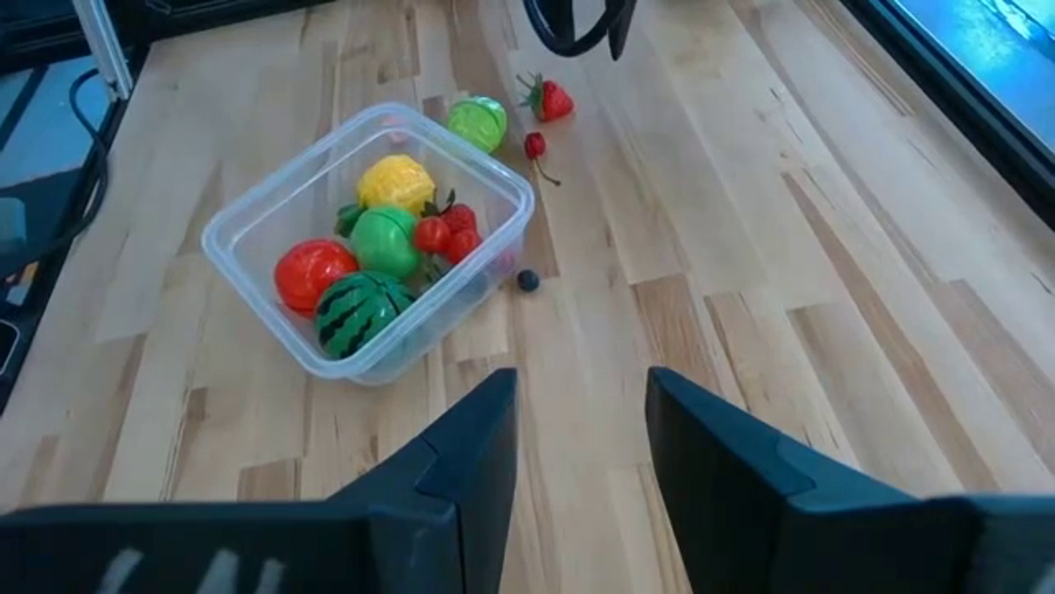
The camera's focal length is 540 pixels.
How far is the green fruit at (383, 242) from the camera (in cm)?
36.0
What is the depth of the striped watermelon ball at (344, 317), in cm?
32.1
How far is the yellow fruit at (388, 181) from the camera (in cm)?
39.9
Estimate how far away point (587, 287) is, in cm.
37.7
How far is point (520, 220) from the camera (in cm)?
33.3
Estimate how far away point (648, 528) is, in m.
0.289
